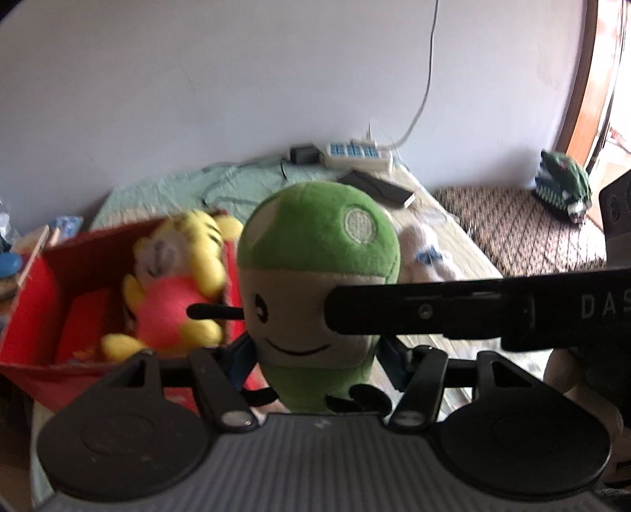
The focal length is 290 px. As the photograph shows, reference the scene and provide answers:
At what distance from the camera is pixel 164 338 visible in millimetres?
215

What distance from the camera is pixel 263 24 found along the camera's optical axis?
47.7cm

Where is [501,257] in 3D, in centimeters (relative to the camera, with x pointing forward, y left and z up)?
(66.6, -45.5, 1.1)

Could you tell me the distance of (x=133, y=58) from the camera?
0.43 m

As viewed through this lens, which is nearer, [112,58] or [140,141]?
[112,58]

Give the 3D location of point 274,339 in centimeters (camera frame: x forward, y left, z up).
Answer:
(11.0, 2.0, -3.0)

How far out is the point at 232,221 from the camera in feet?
0.97

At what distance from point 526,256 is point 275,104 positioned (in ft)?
2.52

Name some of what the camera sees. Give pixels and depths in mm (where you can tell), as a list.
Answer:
- bed (442, 236)
- green sheet (166, 193): 590 mm
- power strip (357, 154): 674 mm

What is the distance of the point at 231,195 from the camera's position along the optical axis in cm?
58.5

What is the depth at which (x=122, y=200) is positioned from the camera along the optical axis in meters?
0.57

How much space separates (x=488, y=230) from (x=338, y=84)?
57.0 cm

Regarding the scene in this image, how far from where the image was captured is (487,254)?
67.4 cm

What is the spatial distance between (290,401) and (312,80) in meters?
0.69

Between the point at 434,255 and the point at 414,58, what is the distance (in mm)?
579

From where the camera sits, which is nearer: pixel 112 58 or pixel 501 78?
pixel 112 58

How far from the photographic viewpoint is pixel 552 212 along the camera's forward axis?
0.86m

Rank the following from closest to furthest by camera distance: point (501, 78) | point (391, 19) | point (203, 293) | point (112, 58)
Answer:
point (203, 293) < point (112, 58) < point (391, 19) < point (501, 78)
